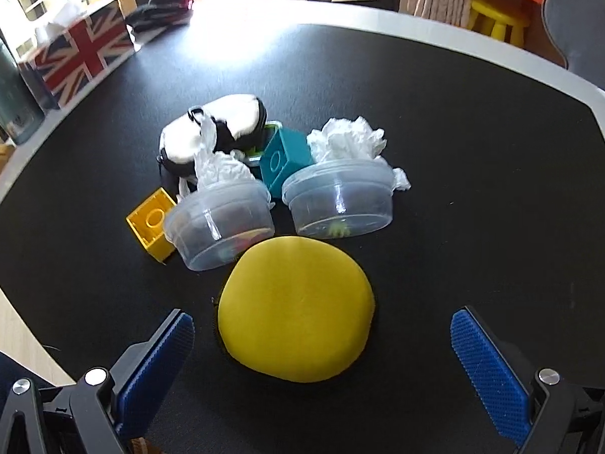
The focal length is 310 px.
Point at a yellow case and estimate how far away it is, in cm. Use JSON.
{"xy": [296, 307], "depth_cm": 13.1}
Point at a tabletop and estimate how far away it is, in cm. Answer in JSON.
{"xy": [497, 150], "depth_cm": 21.8}
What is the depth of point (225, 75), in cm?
28.5
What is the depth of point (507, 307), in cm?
15.4
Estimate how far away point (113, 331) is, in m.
0.153
